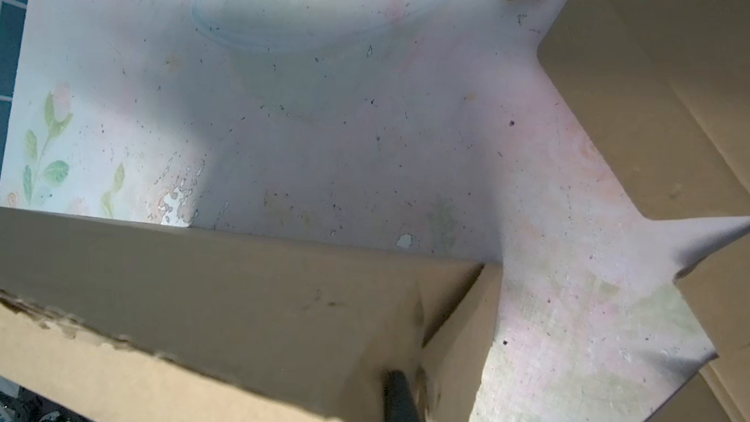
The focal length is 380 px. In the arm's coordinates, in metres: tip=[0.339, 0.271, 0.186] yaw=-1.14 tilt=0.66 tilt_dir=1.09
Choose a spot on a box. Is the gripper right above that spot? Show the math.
Box: at (720, 55)
Spot straight below the gripper: (485, 266)
Offset right in the image: about 0.124 m
Offset up in the image: about 0.116 m
Image right, in the arm's axes = (cos(yaw), sin(yaw)) = (cos(-1.14), sin(-1.14)) = (0.418, -0.909)
Image up, in the arm's axes = (-sin(yaw), cos(yaw)) = (0.909, 0.418)
Move = offset right * image right + offset up * image up = 0.124 * (0.418, -0.909) + 0.116 * (0.909, 0.418) = (0.157, -0.064) m
Goal = tip + move = (0.339, 0.271) + (0.157, -0.064) = (0.496, 0.207) m
Distance to move = sqrt(0.157^2 + (-0.064)^2) = 0.170 m
Lined up (within 0.02 m)? 0.170 >= 0.02, so no
